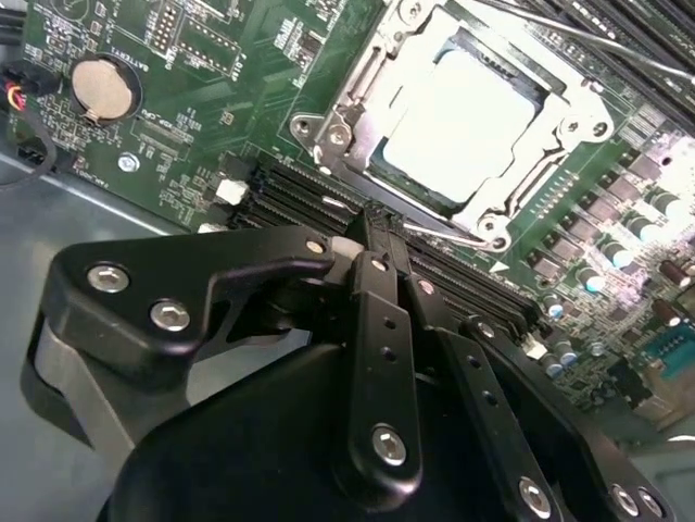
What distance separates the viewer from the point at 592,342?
0.210 m

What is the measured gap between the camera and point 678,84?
0.477ft

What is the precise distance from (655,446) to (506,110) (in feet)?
0.536

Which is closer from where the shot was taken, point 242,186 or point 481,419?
point 481,419

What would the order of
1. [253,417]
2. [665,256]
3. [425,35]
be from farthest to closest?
[665,256], [425,35], [253,417]

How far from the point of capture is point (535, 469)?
0.232ft

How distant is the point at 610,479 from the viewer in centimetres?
8.0

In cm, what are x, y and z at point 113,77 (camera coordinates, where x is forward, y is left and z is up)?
(14.4, 7.8, 6.1)

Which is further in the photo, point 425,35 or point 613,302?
point 613,302

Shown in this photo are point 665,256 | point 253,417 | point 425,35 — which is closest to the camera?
point 253,417

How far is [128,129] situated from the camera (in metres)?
0.159

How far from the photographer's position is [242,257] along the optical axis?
0.304 ft

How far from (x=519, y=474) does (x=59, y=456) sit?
0.280m

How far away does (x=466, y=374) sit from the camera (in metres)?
0.087

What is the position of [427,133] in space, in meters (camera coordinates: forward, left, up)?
(0.151, -0.029, 0.044)

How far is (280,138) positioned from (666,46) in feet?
0.441

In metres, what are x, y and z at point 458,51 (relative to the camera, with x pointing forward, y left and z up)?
(0.138, -0.037, 0.067)

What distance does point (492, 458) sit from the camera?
0.069m

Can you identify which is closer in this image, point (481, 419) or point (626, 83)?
point (481, 419)

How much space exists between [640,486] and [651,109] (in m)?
0.132

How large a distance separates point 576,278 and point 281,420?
0.550ft

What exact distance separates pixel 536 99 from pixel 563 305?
95 mm

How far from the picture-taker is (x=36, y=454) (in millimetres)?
252
